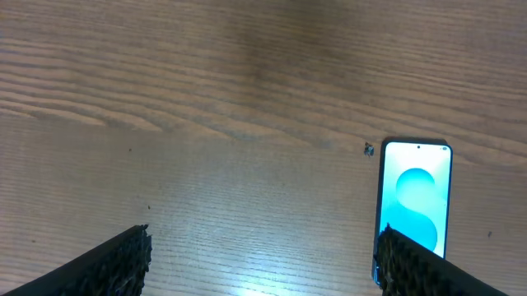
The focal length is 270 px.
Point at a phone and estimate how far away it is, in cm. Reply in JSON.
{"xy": [416, 157], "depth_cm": 28.3}
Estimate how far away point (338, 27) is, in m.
0.29
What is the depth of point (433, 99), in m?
0.29
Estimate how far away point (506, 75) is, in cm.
29.5
